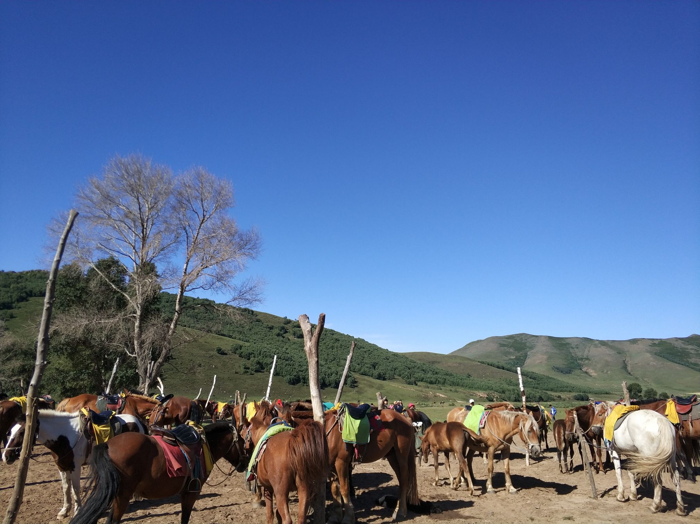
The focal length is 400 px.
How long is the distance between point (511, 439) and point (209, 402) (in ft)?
47.6

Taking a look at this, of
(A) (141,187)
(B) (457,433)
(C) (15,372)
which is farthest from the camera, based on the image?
(C) (15,372)

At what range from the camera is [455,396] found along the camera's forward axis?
2175 inches

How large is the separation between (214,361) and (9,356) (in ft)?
67.2

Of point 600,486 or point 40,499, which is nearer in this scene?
point 40,499

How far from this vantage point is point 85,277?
84.6 ft

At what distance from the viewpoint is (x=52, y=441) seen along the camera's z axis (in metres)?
6.41

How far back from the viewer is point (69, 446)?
21.6 ft

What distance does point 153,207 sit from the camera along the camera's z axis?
18.0 metres

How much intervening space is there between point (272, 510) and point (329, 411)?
242 cm

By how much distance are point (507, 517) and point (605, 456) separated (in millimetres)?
8939

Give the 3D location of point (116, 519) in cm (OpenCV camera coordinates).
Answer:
(-281, 309, 481)

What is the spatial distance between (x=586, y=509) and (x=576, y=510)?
8.0 inches

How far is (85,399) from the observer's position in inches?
458

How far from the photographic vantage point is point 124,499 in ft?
15.9

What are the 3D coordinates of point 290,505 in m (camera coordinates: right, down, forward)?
(-1.26, 5.15, 8.48)

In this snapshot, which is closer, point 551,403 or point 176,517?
point 176,517

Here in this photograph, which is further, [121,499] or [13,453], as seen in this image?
[13,453]

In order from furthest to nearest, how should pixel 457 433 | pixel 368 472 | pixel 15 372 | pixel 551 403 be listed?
pixel 551 403
pixel 15 372
pixel 368 472
pixel 457 433

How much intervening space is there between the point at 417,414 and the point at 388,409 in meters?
7.99

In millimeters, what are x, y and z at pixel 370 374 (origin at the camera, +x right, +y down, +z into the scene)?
(3479, 19241, 68500)

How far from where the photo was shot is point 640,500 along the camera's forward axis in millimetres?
8703

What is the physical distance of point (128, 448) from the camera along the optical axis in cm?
491
